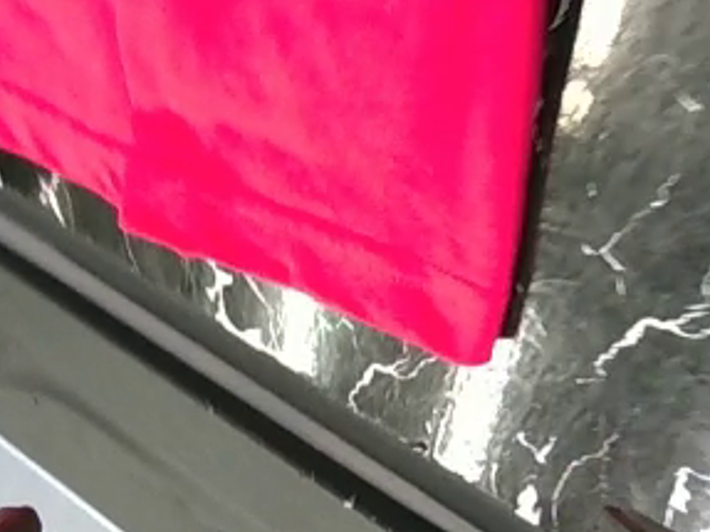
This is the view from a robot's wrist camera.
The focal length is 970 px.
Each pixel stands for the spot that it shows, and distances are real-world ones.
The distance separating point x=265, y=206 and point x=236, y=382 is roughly 0.089 m.
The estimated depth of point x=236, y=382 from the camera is 0.330 m.
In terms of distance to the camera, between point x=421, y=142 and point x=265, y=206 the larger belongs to point x=265, y=206.
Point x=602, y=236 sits 0.213 m from the camera.
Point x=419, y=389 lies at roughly 0.272 m from the camera.
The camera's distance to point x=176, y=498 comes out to 0.388 m.
